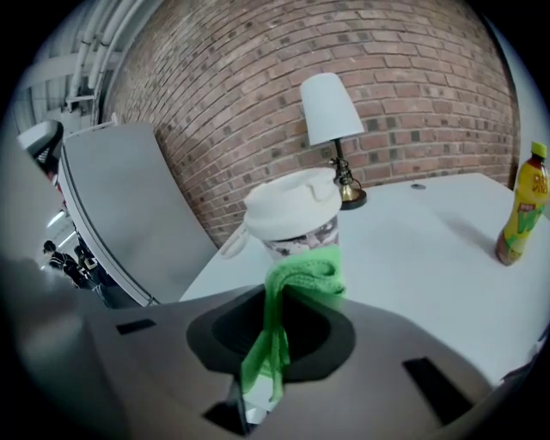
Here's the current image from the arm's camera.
How far off is the point at column 167, row 134 from whoever took this picture, in mm? No need to be exact. Tell me briefly.
Answer: Around 551 mm.
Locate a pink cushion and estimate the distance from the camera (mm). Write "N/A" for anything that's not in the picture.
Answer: N/A
Can you see the green cloth? Answer yes or no.
Answer: yes
Locate the cup and estimate the distance from the camera (mm). Write "N/A" for anything that's not in the picture.
Answer: column 294, row 216, 83 mm
